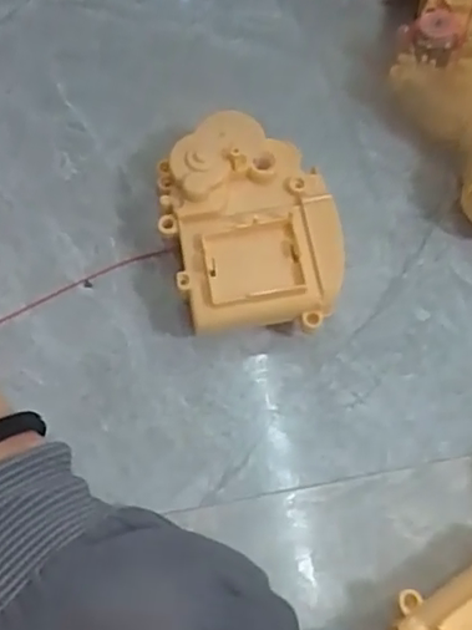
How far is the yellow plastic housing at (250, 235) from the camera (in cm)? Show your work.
Opposite edges: (241, 112), (241, 327)
True size ≈ 9.5 cm
Apparent size = 327 - 112 = 215 px
Focal length ≈ 710 px
Distance = focal length * true size / apparent size = 710 * 9.5 / 215 = 31.4 cm
